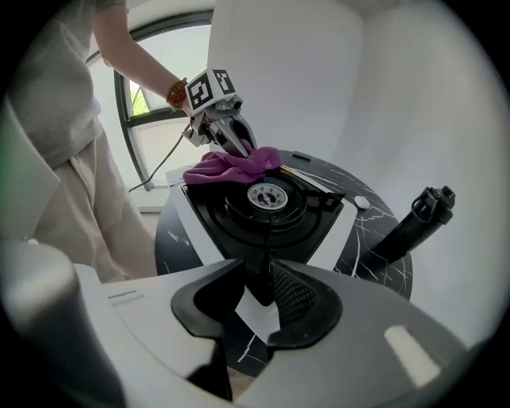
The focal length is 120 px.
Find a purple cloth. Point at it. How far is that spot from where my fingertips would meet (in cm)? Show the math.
Where the fingertips would meet: at (249, 258), depth ≈ 10.7 cm
Purple cloth: at (217, 166), depth ≈ 21.0 cm
Forward = object depth - fingertip depth = 21.0 - 10.7 = 10.3 cm
Right of the fingertips ≈ -6.5 cm
Down from the fingertips ≈ -11.9 cm
Distance = sqrt(forward^2 + right^2 + down^2) = sqrt(10.3^2 + (-6.5)^2 + (-11.9)^2) = 17.0 cm
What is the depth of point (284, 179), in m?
0.231
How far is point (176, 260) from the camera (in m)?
0.176
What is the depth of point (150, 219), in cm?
103.0
